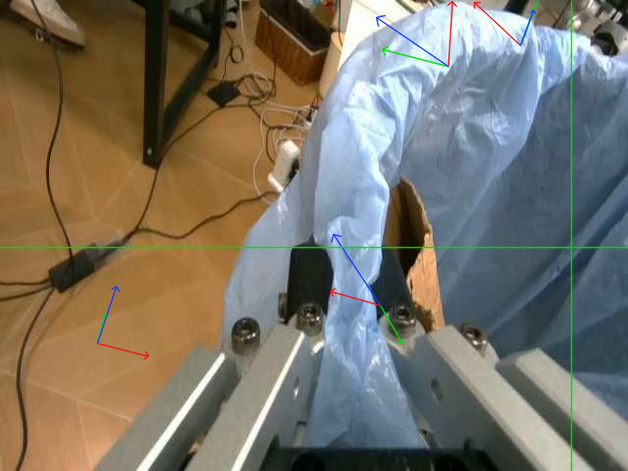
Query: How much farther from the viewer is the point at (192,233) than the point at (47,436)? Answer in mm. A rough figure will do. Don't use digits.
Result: Four hundred sixteen millimetres.
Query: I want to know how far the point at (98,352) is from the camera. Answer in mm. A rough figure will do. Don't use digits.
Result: Eight hundred thirty-five millimetres.
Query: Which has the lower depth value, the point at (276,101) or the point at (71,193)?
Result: The point at (71,193).
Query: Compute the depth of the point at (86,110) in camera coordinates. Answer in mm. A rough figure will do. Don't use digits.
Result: One thousand two hundred eighteen millimetres.
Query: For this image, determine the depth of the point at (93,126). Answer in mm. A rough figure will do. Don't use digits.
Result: One thousand one hundred ninety-one millimetres.
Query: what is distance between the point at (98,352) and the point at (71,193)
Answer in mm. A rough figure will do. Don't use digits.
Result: Four hundred forty-two millimetres.
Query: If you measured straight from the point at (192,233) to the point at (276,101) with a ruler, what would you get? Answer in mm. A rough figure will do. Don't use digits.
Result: Eight hundred eighty millimetres.
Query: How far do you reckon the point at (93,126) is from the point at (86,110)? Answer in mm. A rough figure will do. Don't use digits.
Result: Seventy-seven millimetres.
